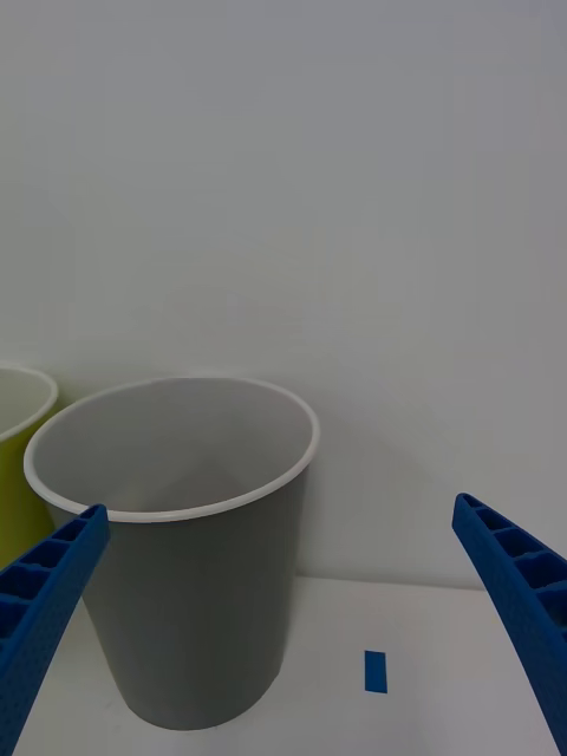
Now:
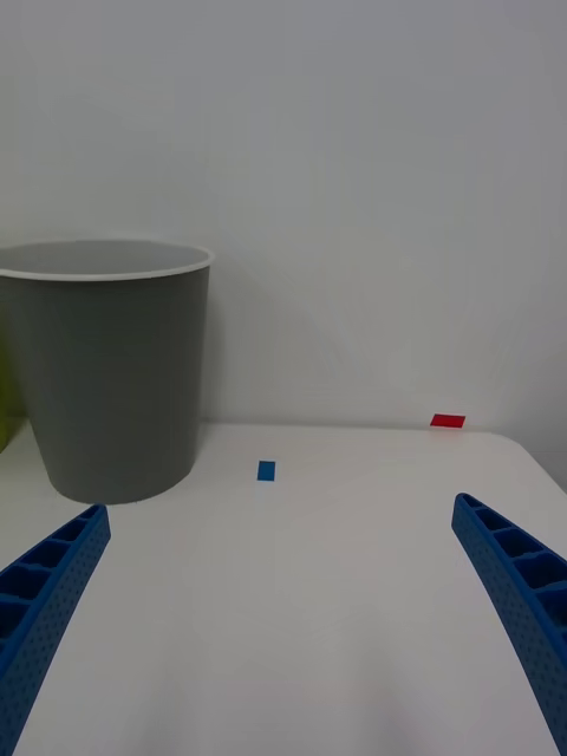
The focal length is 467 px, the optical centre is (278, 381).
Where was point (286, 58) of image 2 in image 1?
[411, 168]
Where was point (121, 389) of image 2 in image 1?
[201, 619]
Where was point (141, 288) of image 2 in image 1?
[230, 519]
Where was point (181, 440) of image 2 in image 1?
[272, 644]
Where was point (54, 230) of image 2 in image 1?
[126, 367]
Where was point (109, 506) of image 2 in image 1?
[184, 728]
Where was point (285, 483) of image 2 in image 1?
[399, 693]
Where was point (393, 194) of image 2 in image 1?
[548, 324]
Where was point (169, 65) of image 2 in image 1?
[262, 184]
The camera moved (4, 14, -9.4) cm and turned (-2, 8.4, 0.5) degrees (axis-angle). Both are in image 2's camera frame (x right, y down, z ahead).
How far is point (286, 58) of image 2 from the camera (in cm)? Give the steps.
In image 1: (411, 168)
Lens distortion: too large to triangulate
Estimated depth ~ 44.6 cm
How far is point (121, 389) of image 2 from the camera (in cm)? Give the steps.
In image 1: (201, 619)
Lens distortion: small
With the camera's turn undone = (201, 619) rotated by (2, -8.4, -0.5) degrees = (132, 608)
Disparity in y = 608 - 389 = 219 px
Pixels from centre = 608 - 381 = 227 px
Depth = (focal length * move down - pixels from centre * move ahead) / disparity = (467 * 14 - 227 * (-9.4)) / 219 = (6538 - (-2133.8)) / 219 = 8671.8 / 219 = 39.6 cm
